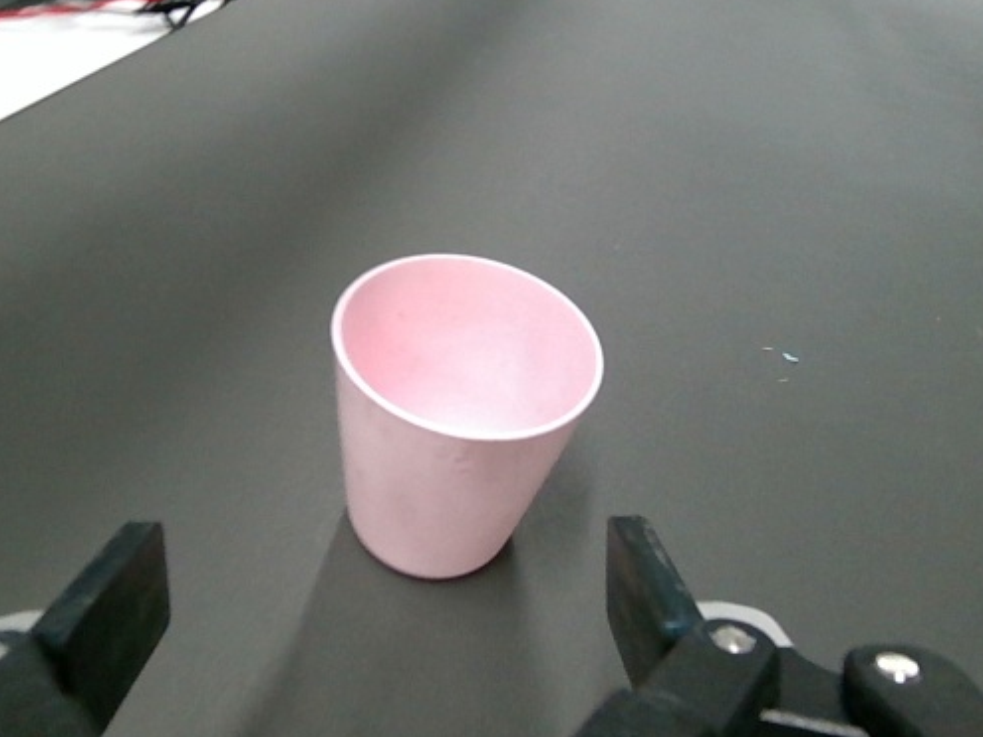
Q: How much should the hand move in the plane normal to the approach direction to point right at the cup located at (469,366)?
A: 2.0 cm right and 2.6 cm up
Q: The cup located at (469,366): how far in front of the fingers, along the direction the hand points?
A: 9.4 cm
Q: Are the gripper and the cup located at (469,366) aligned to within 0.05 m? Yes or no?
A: yes
